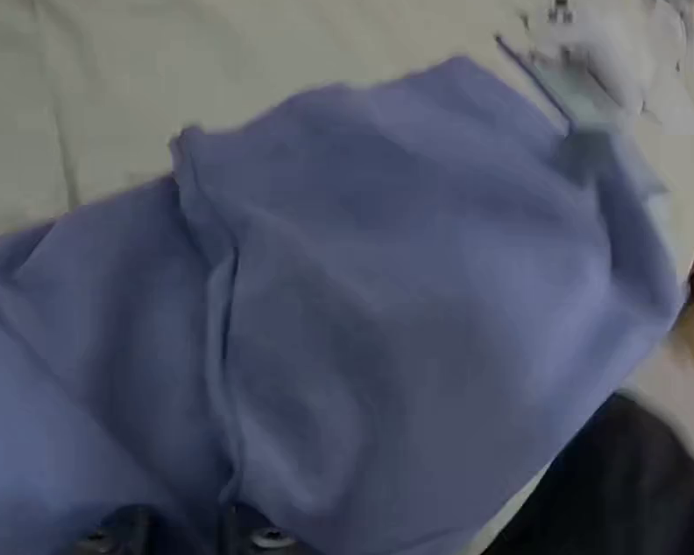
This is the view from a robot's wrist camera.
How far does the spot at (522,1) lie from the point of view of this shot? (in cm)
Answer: Maybe 45.9 cm.
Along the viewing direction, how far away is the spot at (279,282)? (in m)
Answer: I'd estimate 0.149 m.
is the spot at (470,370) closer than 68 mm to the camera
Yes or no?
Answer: no
